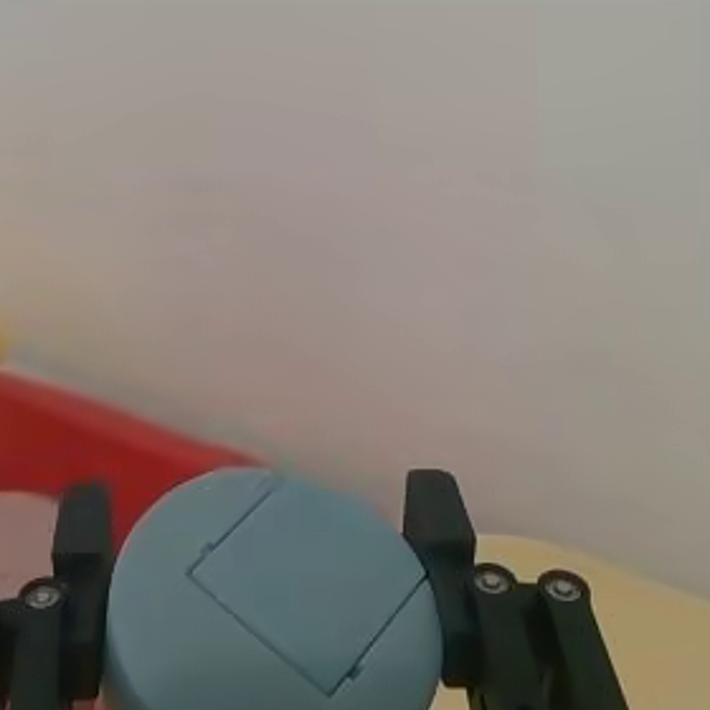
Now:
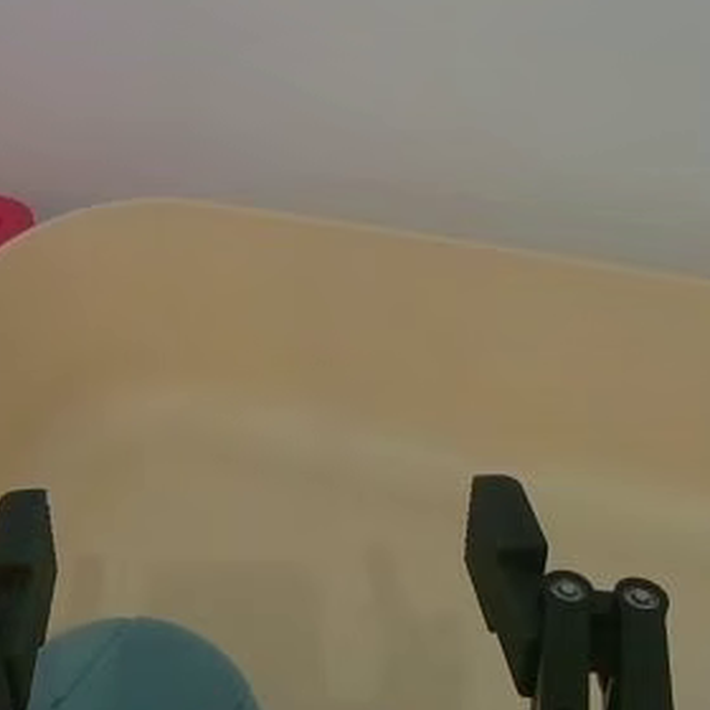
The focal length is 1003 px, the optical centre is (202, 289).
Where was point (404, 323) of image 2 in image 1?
out of view
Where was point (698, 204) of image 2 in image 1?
out of view
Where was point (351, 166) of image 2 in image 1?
out of view
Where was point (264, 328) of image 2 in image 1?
out of view
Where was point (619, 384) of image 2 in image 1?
out of view
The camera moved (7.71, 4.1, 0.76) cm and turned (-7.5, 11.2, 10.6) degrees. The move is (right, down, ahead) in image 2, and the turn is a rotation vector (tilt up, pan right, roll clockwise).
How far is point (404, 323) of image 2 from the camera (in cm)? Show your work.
Match in image 1: out of view, so can't triangulate
Depth ≈ 25.6 cm
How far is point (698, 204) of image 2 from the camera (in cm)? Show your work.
Match in image 1: out of view, so can't triangulate
Depth ≈ 28.5 cm
